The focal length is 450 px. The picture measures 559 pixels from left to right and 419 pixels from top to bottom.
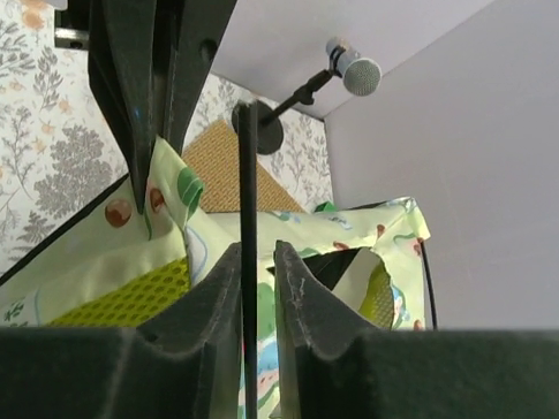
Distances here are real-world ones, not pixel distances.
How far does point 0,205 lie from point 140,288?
1.467 ft

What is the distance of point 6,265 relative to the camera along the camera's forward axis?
0.50 m

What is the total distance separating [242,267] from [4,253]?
1.617ft

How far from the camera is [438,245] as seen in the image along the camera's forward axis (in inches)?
29.95

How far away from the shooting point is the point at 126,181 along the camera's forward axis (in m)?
0.22

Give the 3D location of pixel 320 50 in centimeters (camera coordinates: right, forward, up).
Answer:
(7.7, 84.0, 29.9)

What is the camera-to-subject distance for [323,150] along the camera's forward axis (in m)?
0.97

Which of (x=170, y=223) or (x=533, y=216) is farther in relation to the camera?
(x=533, y=216)

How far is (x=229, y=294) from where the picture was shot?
10.0cm

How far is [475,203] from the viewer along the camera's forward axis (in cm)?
72.3

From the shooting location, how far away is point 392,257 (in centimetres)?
37.2

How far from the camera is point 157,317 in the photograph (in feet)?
0.28

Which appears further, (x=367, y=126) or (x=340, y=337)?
(x=367, y=126)

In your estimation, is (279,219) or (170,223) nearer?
(170,223)

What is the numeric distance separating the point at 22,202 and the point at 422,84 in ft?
2.25

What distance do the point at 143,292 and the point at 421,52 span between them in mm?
815

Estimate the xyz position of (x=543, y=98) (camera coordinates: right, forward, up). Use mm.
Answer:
(389, 668, 164)
